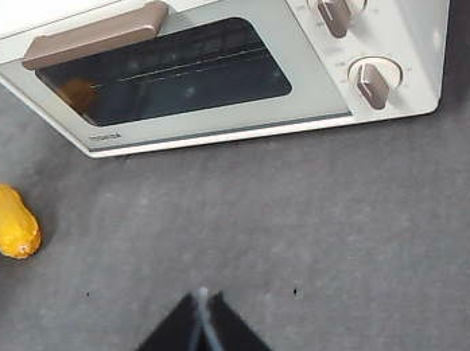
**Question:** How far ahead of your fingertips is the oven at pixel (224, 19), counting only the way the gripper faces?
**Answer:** About 0.324 m.

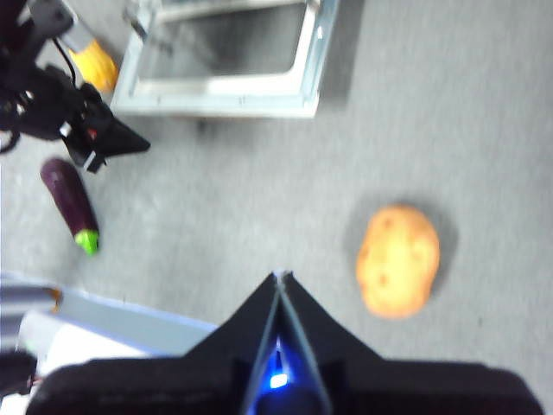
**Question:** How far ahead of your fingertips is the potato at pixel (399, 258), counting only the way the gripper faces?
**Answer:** About 0.161 m.

